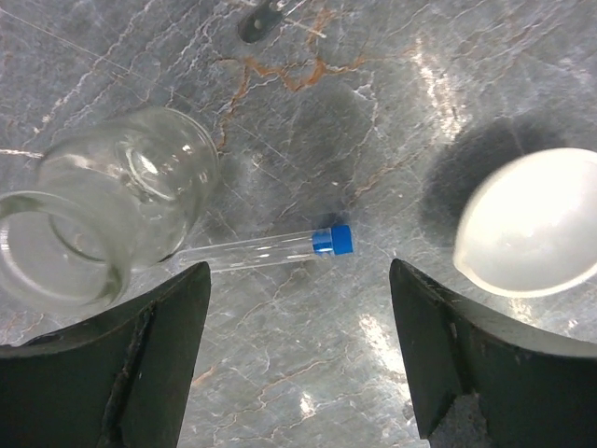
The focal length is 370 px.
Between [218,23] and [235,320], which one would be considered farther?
[235,320]

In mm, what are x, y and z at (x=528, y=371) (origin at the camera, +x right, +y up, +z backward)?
(36, -24, -58)

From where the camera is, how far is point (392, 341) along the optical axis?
0.648 feet

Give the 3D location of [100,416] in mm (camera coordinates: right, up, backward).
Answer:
(-39, -37, -70)

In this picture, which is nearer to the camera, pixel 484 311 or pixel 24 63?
pixel 484 311

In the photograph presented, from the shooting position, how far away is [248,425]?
23.2 cm

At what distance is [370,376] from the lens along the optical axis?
8.26 inches

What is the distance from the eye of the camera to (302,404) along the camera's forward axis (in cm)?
22.2

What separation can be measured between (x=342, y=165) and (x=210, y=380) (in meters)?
0.15

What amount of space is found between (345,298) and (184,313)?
0.298 ft

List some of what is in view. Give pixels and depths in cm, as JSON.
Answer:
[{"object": "grey marbled bench", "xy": [373, 112], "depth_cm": 14.5}]

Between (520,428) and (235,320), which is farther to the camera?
(235,320)

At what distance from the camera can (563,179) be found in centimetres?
13.6

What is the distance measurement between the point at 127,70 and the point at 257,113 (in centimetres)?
5.2

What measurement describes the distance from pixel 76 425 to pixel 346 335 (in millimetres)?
148

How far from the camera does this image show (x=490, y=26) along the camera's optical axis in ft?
0.43

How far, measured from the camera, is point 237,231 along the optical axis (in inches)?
6.68

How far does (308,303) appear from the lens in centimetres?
18.7
